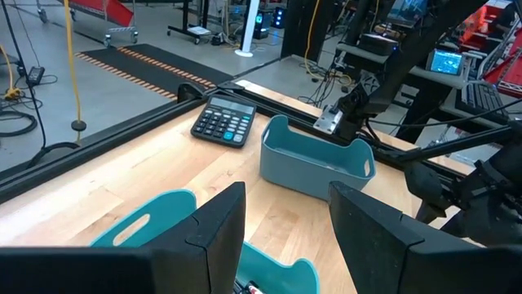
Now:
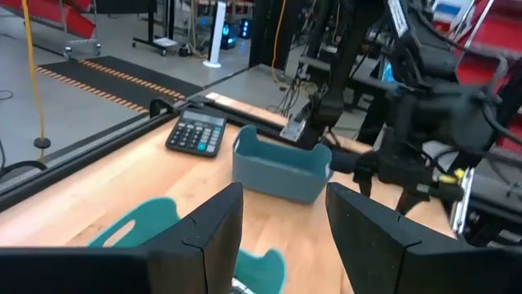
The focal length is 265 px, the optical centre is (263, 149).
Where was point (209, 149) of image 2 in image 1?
[236, 138]
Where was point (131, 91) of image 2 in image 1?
[164, 79]
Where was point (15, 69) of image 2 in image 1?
[60, 56]
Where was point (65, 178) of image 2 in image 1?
[87, 162]
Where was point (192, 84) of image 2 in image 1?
[223, 73]
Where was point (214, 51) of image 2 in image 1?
[247, 41]
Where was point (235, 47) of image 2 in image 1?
[267, 37]
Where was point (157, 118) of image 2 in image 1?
[184, 104]
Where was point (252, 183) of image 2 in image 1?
[280, 178]
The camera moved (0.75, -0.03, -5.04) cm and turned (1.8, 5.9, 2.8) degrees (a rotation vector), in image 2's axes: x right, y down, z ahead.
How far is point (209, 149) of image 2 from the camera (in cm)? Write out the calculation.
Match in image 1: (236, 138)
Lens distortion: small
With the camera's turn undone = (236, 138) rotated by (-1.8, -5.9, -2.8) degrees = (208, 148)
Parallax in x = 208 - 209 = -1 px, too small to triangulate
Depth ~ 60.2 cm
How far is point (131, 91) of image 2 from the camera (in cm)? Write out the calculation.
Match in image 1: (164, 79)
Lens distortion: small
With the camera's turn undone = (164, 79) rotated by (-1.8, -5.9, -2.8) degrees = (129, 91)
Parallax in x = 129 - 131 = -2 px, too small to triangulate
Depth ~ 274.0 cm
